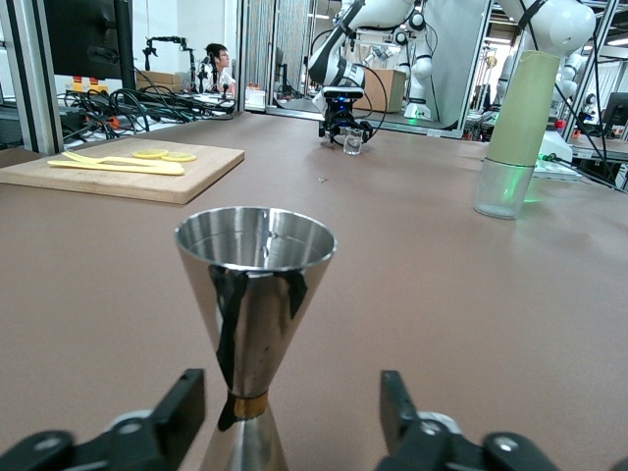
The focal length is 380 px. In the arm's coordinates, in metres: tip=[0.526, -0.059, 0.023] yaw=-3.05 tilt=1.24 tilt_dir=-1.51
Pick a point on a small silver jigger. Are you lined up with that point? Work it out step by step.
Small silver jigger: at (269, 284)
Spot straight below the gripper: (293, 383)
Error right in the image ≈ -0.009 m
Error up in the image ≈ -0.041 m (as if seen from straight overhead; perspective puts the point's pixel above the landing spot)
Image right, in the arm's axes = (cos(yaw), sin(yaw)) = (cos(-3.05), sin(-3.05)) = (-0.996, -0.091)
Image up, in the arm's axes = (-sin(yaw), cos(yaw)) = (0.091, -0.996)
Move = error right × image right + error up × image up = -0.009 × (-0.996, -0.091) + (-0.041) × (0.091, -0.996) = (0.005, 0.042) m
Target = tip + move = (0.526, -0.059) + (0.005, 0.042) = (0.531, -0.017) m
Length of the move = √(0.005² + 0.042²) = 0.042 m
Lined up (within 0.02 m)? 0.042 ≥ 0.02, so no
